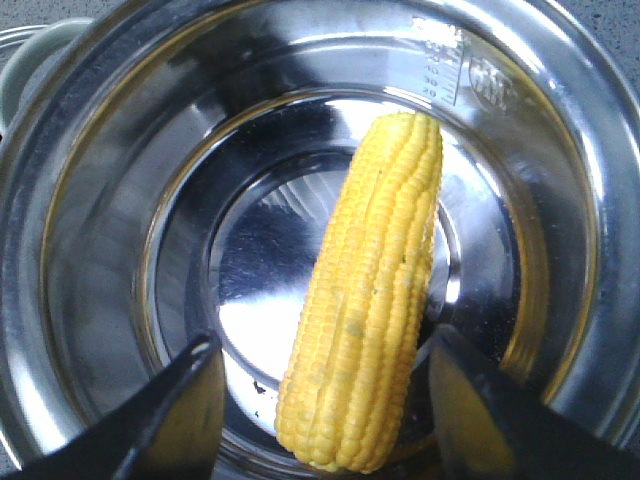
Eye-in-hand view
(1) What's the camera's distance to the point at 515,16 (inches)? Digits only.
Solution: 6.6
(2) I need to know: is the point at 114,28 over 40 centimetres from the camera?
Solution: Nope
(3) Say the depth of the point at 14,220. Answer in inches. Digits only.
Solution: 7.4
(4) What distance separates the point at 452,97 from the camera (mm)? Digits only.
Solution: 222
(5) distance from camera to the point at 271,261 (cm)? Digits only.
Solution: 25.8
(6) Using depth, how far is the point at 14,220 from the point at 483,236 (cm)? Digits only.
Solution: 19.7
